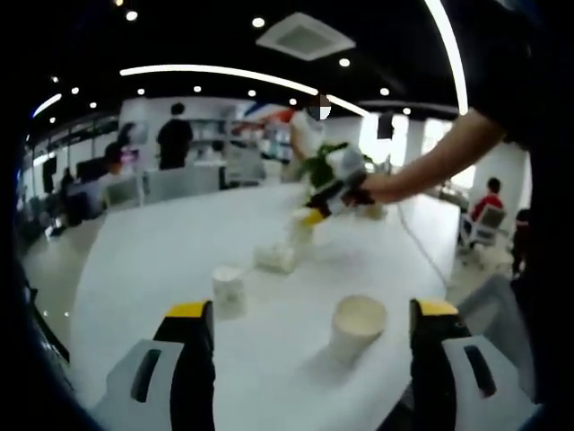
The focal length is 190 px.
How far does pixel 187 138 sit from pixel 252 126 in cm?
336.1

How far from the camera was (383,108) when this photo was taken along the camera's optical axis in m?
4.526

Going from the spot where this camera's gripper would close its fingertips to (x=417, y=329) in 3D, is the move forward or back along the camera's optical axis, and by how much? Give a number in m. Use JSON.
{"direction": "back", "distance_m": 0.051}

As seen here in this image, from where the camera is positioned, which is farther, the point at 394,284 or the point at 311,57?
the point at 311,57

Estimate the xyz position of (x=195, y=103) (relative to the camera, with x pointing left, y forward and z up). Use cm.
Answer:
(283.0, 356.8, 298.1)

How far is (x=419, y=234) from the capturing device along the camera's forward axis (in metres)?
0.723

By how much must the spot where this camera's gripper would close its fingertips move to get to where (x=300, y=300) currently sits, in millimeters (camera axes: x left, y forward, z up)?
(10, 235, -108)

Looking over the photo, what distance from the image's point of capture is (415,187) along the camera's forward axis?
1.098ft

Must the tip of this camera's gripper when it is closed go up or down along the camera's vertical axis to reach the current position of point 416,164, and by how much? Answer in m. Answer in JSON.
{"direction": "up", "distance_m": 0.163}

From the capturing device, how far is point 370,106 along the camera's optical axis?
471.9 centimetres

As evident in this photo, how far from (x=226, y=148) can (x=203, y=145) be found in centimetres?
66.0

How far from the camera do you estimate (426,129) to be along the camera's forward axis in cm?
395.6

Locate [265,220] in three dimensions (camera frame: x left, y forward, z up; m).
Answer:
(0.163, 0.730, 0.002)

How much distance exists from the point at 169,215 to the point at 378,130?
7.789 ft

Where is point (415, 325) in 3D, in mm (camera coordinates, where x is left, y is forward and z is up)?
(-57, 77, -55)

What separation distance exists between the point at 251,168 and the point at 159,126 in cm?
326.3

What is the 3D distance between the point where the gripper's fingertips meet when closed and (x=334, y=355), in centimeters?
19.3

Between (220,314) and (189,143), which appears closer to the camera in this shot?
(220,314)

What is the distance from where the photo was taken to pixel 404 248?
599mm

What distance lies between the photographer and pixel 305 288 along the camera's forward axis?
39.4 centimetres

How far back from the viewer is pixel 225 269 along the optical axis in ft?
0.976

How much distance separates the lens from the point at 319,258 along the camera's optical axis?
0.513 metres

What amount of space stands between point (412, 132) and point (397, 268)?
5254mm

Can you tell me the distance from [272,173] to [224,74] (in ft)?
11.740

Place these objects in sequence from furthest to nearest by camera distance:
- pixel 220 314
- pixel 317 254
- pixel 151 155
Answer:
pixel 151 155 → pixel 317 254 → pixel 220 314

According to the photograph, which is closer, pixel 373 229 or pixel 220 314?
pixel 220 314

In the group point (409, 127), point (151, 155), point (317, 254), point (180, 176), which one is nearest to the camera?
point (317, 254)
